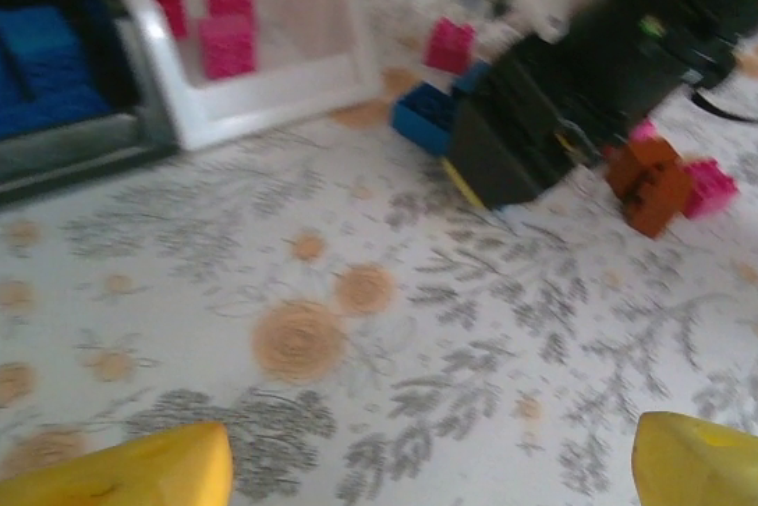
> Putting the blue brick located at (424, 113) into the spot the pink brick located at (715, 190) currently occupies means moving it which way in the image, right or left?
Right
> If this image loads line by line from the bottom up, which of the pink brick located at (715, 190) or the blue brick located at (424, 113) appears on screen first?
The pink brick
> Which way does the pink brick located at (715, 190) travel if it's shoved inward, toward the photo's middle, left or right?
Left
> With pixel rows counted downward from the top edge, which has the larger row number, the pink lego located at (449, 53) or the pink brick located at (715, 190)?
The pink brick
